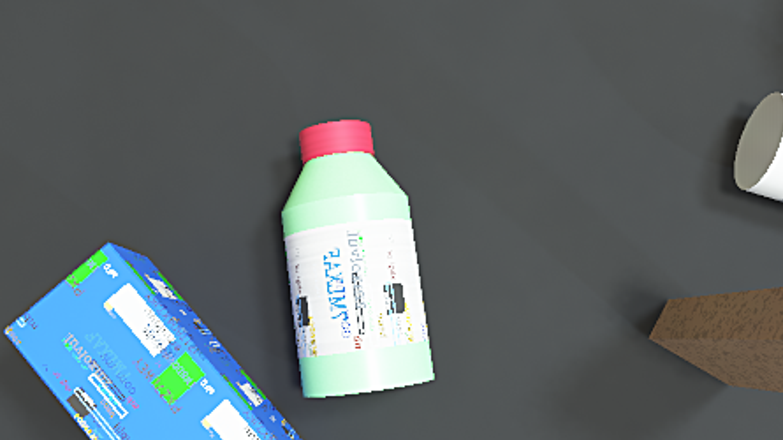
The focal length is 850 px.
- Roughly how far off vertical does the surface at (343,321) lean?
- approx. 76°
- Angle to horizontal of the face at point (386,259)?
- approx. 29°
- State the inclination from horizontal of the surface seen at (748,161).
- approx. 90°
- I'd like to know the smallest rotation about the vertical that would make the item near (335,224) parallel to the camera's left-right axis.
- approx. 82°
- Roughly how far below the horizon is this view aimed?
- approx. 82°
